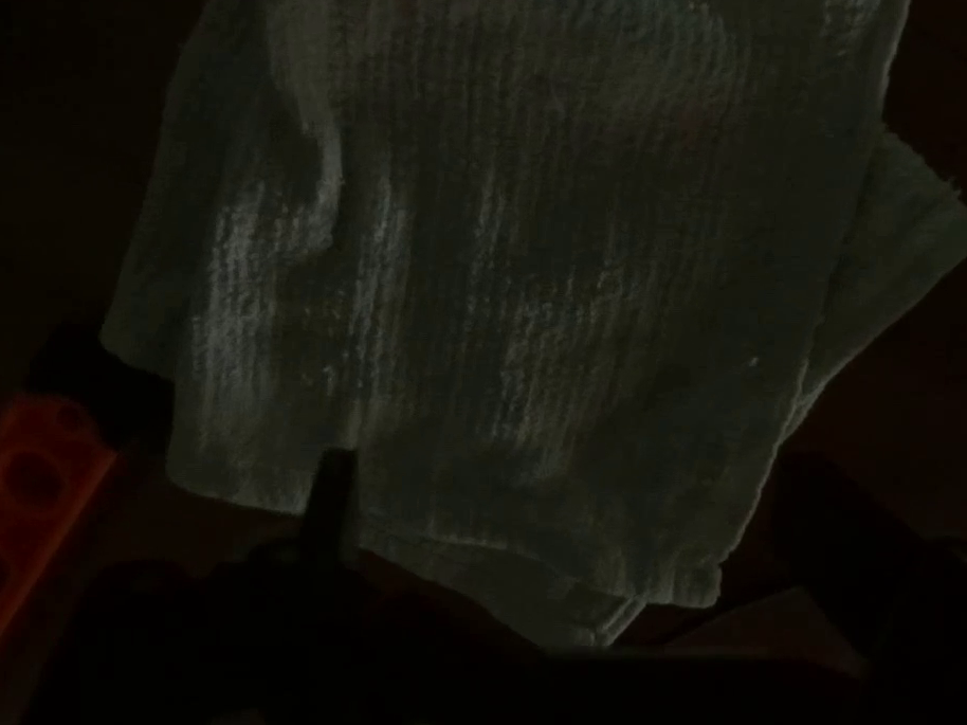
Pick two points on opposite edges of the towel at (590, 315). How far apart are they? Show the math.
Actual size ≈ 25.0 cm
Endpoints: (108, 315), (898, 315)
Apparent size = 898 - 108 = 790 px
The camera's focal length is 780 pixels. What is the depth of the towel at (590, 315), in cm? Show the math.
Depth = focal length × actual size / apparent size = 780 × 25.0 / 790 = 24.7 cm
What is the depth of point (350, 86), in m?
0.223
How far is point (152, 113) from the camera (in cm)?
24.1
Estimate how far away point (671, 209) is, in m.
0.226
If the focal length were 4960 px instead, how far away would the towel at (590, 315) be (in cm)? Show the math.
Depth = focal length × actual size / apparent size = 4960 × 25.0 / 790 = 157.0 cm
